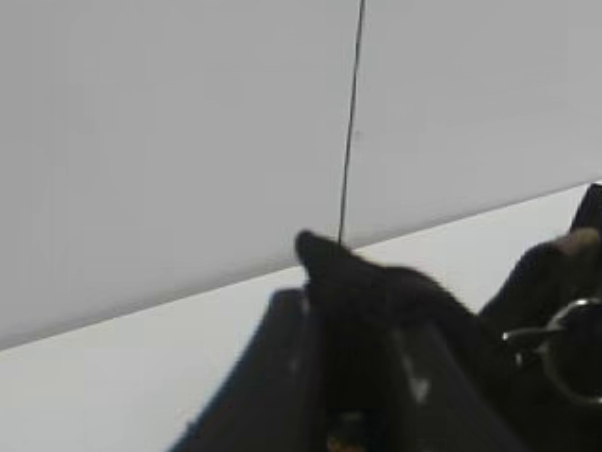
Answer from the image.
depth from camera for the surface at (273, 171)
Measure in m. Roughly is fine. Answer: 0.65 m.
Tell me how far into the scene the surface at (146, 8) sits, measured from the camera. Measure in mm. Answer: 545 mm.
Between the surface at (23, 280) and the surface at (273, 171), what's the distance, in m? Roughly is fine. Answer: 0.18 m.
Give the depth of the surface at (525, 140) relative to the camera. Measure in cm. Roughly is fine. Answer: 79 cm.
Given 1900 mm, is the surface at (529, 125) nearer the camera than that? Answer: Yes.
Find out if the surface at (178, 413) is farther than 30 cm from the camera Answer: Yes.
